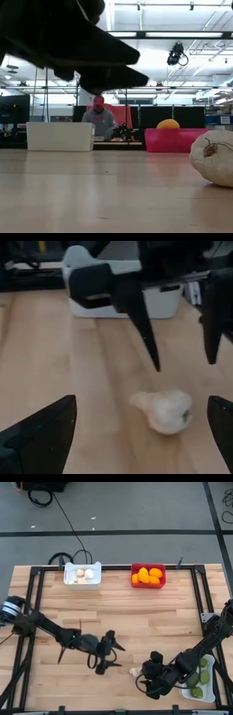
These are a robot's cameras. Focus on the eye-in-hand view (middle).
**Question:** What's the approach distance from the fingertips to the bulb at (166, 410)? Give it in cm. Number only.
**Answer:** 8.2

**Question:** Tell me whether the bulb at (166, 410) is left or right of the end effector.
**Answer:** right

